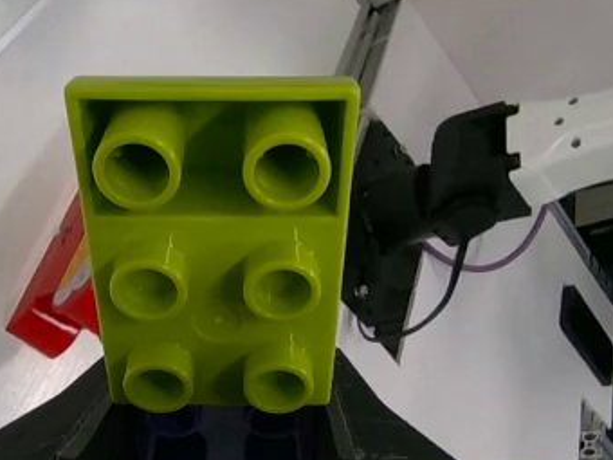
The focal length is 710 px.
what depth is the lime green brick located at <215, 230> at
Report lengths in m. Around 0.083 metres.
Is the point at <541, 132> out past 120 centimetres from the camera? Nope.
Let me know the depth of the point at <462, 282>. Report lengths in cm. Looks like 74.7 centimetres.
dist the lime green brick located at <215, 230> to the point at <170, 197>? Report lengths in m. Straight line: 0.007 metres.
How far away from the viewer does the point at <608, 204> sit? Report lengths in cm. 374.4 centimetres or so.
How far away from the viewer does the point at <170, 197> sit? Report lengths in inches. Estimated at 3.1 inches.
